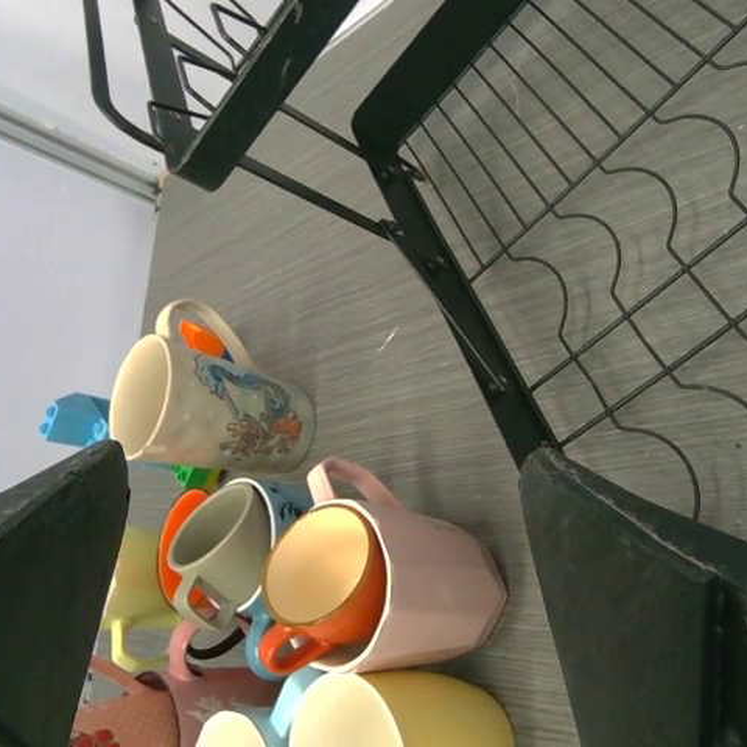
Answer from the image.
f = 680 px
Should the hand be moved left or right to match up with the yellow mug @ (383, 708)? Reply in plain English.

Right, judging by the image.

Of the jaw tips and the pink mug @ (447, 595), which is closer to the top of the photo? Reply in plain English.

The jaw tips are closer to the top edge than the pink mug @ (447, 595).

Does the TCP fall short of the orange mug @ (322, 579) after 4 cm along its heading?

Yes

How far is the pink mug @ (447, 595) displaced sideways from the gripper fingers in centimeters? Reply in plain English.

Probably 5.9 cm to the right.

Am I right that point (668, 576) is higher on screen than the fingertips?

No.

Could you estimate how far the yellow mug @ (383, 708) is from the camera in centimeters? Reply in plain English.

It's roughly 30.5 cm from the lens.

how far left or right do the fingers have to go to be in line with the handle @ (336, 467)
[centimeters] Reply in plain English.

Should be 0.4 cm to the right.

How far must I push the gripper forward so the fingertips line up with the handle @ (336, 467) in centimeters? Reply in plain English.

Still 13.2 cm.

